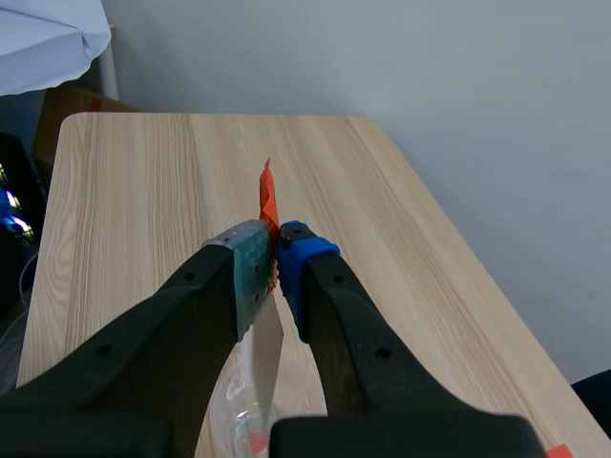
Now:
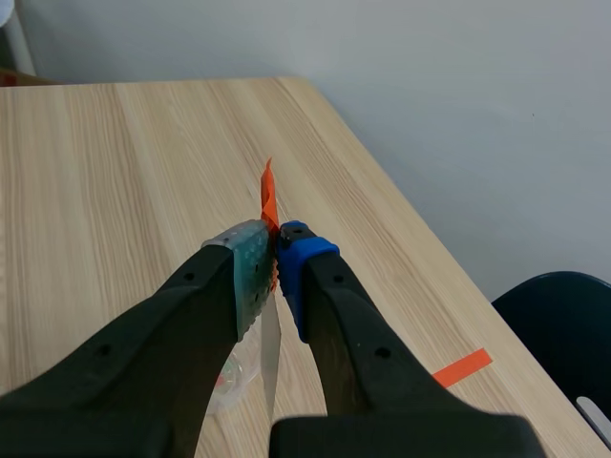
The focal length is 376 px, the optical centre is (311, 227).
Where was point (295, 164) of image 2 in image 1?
[360, 208]
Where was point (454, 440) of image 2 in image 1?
on the gripper
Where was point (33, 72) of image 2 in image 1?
[117, 98]
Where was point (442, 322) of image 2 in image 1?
[514, 405]
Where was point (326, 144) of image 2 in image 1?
[392, 189]
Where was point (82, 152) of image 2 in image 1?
[153, 178]
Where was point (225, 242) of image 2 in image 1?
on the gripper
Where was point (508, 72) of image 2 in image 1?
[597, 128]
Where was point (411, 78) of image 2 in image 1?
[487, 127]
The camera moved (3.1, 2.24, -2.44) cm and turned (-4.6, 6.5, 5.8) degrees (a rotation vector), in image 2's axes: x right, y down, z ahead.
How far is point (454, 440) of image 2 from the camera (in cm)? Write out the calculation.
Same point in image 1: it moves with the camera, so can't triangulate
Depth by eye ≈ 4.3 cm
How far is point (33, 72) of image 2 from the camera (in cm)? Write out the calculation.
Same point in image 1: (117, 98)
Lens distortion: small
Without the rotation = (117, 98) rotated by (4.6, -6.5, -5.8) degrees = (37, 77)
Parallax in y = 77 - 72 = 5 px, too small to triangulate
Depth by eye ≈ 90.9 cm
